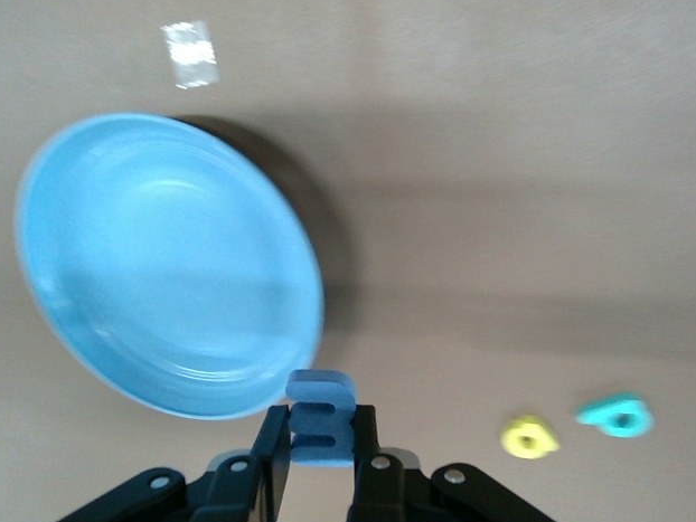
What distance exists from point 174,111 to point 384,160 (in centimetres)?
12.2

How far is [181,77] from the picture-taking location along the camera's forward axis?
23.5 centimetres

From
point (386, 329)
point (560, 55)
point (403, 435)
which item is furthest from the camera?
point (403, 435)

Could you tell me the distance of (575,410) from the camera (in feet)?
0.837

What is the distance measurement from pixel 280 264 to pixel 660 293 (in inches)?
8.05

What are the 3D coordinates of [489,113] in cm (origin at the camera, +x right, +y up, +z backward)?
(6.8, 7.1, -20.8)

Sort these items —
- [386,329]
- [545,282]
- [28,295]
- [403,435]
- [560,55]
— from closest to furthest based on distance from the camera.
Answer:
[560,55] → [545,282] → [386,329] → [403,435] → [28,295]

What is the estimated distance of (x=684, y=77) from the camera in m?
0.185

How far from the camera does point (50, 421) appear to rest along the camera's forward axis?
0.370m

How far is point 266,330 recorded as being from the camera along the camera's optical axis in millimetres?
277

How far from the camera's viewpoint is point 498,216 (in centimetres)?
22.4

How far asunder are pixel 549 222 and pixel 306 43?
152mm

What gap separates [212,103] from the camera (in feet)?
0.775

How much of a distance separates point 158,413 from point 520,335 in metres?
0.274

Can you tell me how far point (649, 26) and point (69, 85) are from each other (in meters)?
0.297

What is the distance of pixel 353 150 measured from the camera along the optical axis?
9.00 inches

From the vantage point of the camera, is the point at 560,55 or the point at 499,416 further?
the point at 499,416

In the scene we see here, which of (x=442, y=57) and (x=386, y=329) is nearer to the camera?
(x=442, y=57)

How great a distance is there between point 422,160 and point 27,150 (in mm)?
248

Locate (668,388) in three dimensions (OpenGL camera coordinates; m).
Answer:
(0.178, -0.071, -0.237)

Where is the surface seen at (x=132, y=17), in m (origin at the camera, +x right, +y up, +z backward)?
(-0.114, 0.129, -0.229)

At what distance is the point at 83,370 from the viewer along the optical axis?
0.338 metres

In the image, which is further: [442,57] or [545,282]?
[545,282]
